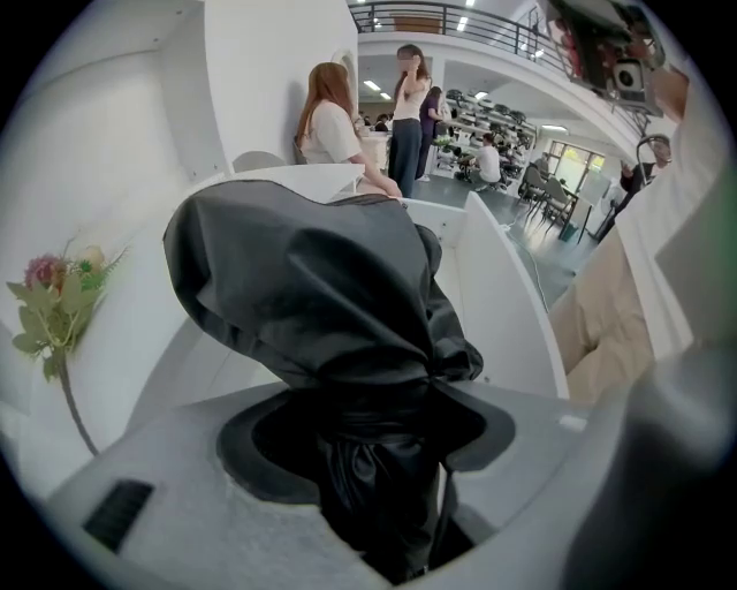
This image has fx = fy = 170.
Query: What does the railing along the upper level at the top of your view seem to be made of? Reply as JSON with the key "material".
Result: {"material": "metal"}
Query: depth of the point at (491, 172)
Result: 260.3 cm.
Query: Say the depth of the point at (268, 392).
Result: 7.8 cm.
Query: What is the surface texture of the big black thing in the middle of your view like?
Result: It is smooth and slightly shiny, with creases and folds.
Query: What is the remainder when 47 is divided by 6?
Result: The remainder is 5.
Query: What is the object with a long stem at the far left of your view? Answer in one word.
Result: Flower
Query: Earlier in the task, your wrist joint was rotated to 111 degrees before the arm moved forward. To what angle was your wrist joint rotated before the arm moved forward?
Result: 111 degrees
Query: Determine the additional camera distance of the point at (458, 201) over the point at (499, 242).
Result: 222.7 cm.
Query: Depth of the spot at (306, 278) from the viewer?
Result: 6.5 cm.
